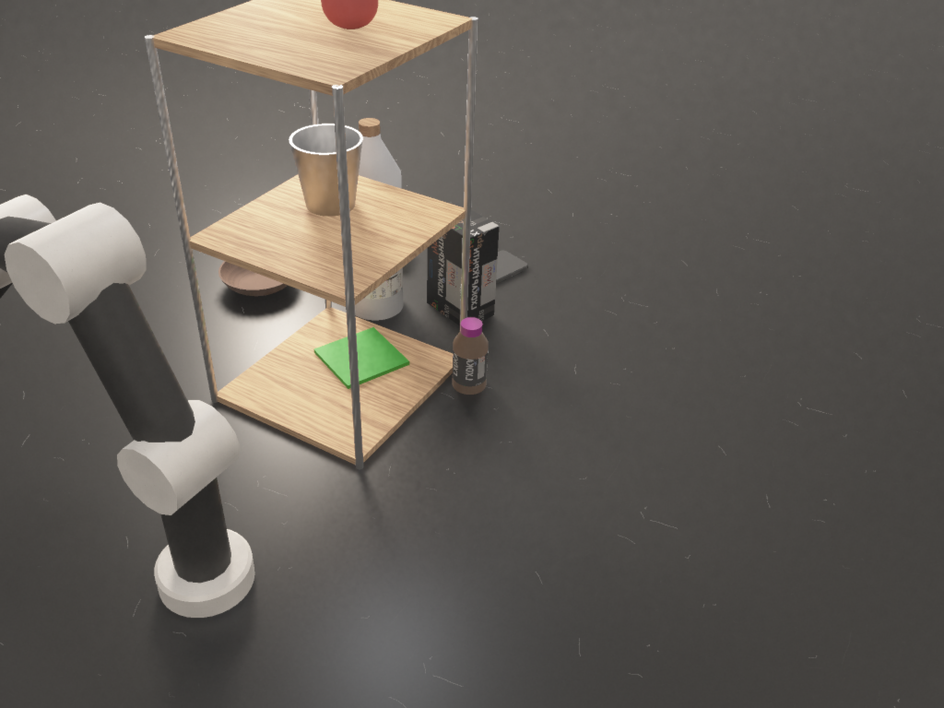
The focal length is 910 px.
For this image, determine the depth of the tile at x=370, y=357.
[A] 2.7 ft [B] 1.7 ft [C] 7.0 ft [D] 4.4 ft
[D]
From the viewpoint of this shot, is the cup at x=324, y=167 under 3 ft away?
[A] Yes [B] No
[B]
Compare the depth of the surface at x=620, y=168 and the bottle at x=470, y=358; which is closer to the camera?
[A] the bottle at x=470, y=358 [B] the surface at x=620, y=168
[A]
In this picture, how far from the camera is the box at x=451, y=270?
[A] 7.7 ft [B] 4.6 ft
[B]
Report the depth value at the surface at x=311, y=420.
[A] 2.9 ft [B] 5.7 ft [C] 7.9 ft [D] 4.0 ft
[D]
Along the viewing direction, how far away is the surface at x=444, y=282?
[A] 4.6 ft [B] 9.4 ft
[A]
